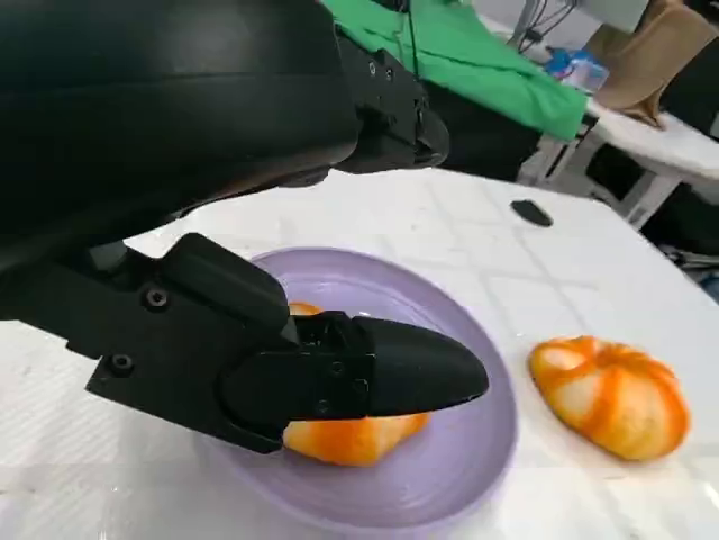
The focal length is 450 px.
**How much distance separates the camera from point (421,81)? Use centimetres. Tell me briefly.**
I'd say 68.9 cm.

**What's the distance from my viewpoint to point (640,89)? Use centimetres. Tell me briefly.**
Depth: 96.4 cm.

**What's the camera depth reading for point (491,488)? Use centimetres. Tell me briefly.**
I'd say 21.9 cm.

